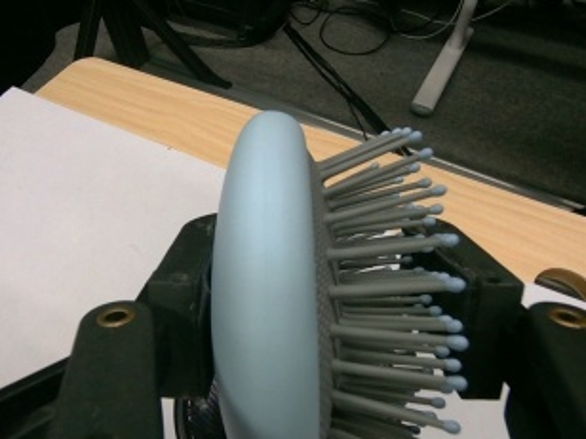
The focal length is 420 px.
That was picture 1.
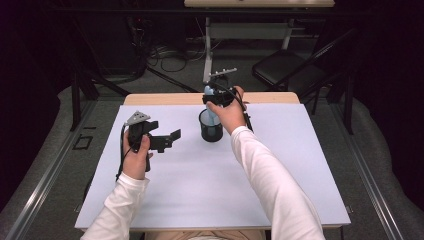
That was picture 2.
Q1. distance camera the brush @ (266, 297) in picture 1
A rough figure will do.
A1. approx. 66 millimeters

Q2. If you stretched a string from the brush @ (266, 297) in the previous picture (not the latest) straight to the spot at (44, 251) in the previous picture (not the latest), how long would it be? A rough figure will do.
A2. approx. 310 millimeters

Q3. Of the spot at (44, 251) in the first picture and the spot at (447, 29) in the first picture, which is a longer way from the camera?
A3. the spot at (447, 29) in the first picture

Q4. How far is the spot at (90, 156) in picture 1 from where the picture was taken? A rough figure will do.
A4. approx. 367 millimeters

